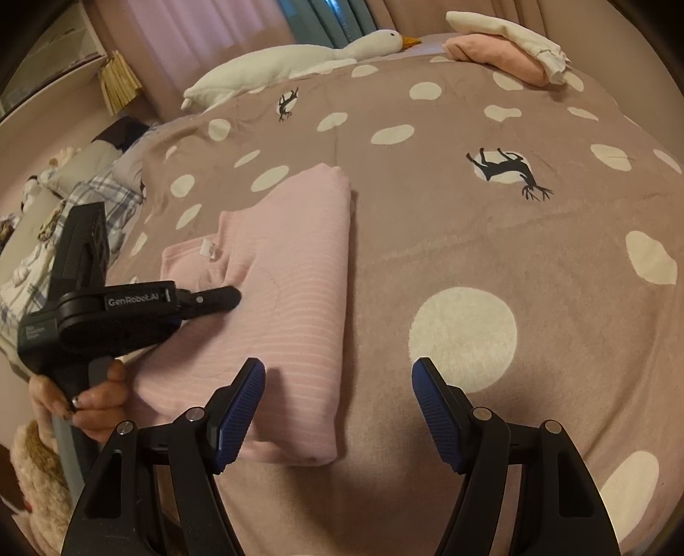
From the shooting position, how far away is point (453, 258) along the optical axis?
175mm

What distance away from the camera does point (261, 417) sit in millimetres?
123

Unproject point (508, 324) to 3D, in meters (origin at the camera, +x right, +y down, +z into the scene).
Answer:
(0.100, 0.018, 0.134)

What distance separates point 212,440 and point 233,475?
0.11 meters

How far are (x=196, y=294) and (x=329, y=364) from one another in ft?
0.36

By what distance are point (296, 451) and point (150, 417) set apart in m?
0.15

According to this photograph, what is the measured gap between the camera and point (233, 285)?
0.22m

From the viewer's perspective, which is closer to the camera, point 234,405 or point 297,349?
point 234,405

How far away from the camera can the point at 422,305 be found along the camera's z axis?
163 millimetres

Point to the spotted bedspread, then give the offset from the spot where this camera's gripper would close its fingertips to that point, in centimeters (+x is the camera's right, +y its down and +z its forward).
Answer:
[470,213], offset (10.7, -10.4, 6.6)

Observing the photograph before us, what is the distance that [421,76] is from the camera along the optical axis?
0.40 metres

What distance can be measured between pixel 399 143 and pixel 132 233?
78.0cm

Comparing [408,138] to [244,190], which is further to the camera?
[244,190]

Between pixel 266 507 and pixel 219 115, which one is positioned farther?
pixel 219 115

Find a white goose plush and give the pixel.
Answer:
[299,56]

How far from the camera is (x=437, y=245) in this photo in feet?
0.61

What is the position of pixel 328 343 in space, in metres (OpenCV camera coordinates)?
(-0.007, 0.028, 0.146)

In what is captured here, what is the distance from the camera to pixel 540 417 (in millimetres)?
97

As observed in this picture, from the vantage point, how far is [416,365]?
11.1 centimetres
